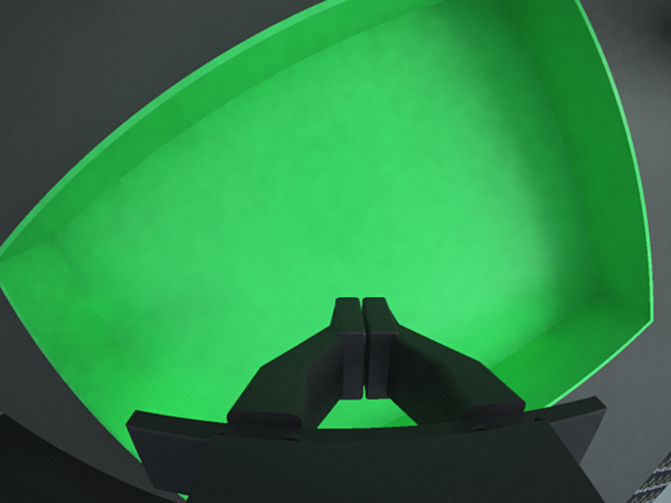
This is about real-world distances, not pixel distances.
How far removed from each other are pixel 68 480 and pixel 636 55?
2.761 feet

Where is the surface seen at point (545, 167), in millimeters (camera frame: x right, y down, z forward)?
(130, -52, 185)

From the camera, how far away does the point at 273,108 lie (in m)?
0.165

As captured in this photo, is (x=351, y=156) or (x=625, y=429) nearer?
(x=351, y=156)

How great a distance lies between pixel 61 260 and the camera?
17.2cm

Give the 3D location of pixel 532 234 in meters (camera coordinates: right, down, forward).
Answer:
(0.124, -0.011, 0.196)

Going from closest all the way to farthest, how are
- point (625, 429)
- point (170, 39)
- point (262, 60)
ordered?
1. point (262, 60)
2. point (170, 39)
3. point (625, 429)

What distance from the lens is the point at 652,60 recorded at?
170 millimetres

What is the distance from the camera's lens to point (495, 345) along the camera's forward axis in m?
0.215

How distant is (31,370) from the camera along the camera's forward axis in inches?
7.74

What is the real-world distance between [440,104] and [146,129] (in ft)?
0.476

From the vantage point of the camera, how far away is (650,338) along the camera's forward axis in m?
0.244

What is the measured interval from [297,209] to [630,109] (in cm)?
25.6

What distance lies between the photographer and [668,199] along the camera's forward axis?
20.4 cm

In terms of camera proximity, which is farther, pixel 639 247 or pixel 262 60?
pixel 639 247

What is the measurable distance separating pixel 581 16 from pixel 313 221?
0.176 m

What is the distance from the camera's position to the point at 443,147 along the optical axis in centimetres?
17.7
